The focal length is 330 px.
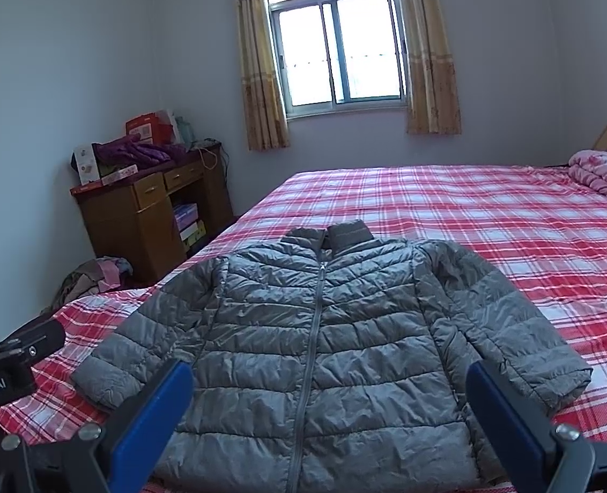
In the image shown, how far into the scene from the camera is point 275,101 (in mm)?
2272

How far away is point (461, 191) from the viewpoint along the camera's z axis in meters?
1.10

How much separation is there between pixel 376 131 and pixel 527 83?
122.2cm

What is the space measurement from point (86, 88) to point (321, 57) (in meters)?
1.74

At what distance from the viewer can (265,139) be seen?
240.2cm

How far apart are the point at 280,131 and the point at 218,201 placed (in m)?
0.73

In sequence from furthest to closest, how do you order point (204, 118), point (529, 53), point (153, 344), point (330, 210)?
point (204, 118) → point (529, 53) → point (330, 210) → point (153, 344)

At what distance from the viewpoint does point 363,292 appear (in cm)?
54.8

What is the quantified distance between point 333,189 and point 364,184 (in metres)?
0.13

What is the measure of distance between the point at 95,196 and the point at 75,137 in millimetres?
498

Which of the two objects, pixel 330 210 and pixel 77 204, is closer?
pixel 330 210

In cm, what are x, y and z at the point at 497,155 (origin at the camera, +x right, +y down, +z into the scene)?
(138.7, -68.5, 204.9)

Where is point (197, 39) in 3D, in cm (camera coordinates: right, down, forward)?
(-90.0, -172.9, 228.3)

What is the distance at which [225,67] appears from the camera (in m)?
2.33

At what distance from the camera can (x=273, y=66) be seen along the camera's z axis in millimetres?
2181

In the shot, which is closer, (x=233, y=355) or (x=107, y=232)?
(x=233, y=355)

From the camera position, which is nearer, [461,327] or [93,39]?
[461,327]

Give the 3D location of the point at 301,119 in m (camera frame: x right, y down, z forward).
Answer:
(-0.023, -0.954, 2.368)

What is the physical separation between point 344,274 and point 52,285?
1.91 metres

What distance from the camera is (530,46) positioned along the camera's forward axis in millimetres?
1656

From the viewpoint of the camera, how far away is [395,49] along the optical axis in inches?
80.23

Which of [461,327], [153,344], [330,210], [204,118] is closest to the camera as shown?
[461,327]

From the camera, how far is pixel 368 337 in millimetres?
453
